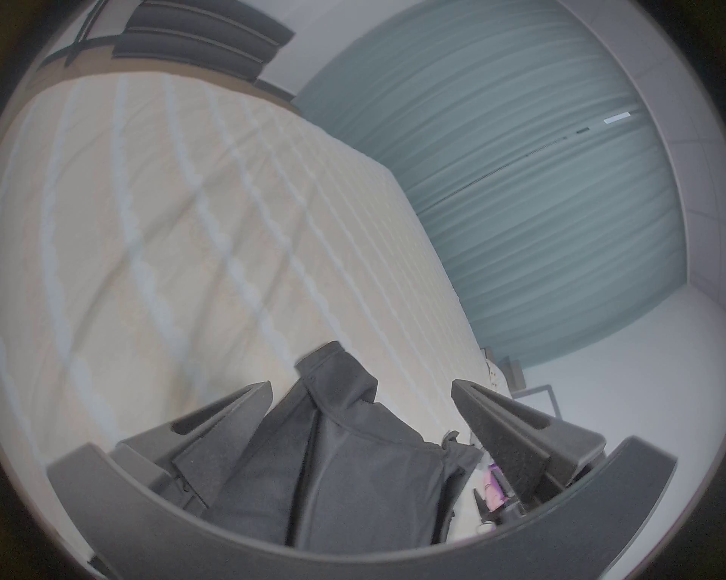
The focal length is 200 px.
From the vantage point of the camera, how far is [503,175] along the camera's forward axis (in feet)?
3.363

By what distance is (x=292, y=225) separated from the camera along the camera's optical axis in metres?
0.249

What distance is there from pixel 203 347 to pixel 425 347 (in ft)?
1.434

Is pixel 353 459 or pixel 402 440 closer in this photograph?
pixel 353 459

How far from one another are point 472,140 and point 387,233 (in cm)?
120.4

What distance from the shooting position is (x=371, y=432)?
197 millimetres

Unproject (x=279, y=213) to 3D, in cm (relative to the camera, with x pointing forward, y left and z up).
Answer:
(23.7, 10.9, 10.0)

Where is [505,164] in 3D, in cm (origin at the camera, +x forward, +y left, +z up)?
(99.4, -96.5, 84.6)

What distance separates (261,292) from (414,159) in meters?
1.504

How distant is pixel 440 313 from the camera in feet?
2.197

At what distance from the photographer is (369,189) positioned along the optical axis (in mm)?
580

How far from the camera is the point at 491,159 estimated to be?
1.022 m

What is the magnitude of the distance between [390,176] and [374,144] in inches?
22.65

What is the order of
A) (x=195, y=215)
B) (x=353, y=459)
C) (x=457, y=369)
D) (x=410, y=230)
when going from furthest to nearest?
1. (x=410, y=230)
2. (x=457, y=369)
3. (x=353, y=459)
4. (x=195, y=215)

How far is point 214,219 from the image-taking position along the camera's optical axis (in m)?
0.161

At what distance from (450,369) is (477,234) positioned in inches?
43.80

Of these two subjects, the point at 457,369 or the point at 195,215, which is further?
the point at 457,369

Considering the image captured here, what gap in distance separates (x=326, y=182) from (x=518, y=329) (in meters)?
1.794

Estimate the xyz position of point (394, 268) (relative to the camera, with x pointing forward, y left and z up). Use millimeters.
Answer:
(474, -80, 52)

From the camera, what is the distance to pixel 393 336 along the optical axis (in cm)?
34.7

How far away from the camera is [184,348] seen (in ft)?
0.357

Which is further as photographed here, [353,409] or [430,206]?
[430,206]

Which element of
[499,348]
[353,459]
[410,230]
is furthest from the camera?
[499,348]
